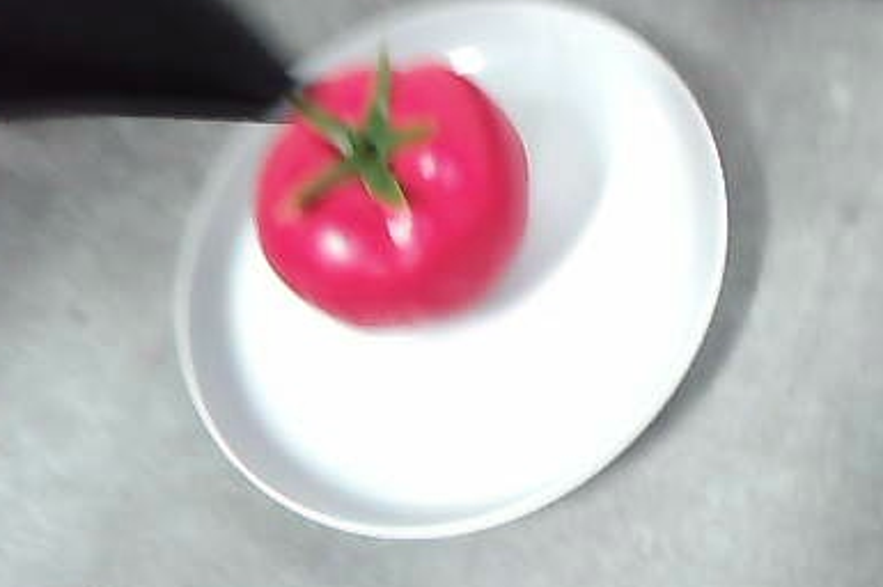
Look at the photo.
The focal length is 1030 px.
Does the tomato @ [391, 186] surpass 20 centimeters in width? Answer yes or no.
no
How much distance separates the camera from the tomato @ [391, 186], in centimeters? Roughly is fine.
about 29 centimeters
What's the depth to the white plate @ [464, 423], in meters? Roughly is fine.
about 0.32 meters
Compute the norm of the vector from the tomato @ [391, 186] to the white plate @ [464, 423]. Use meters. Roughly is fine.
about 0.08 meters
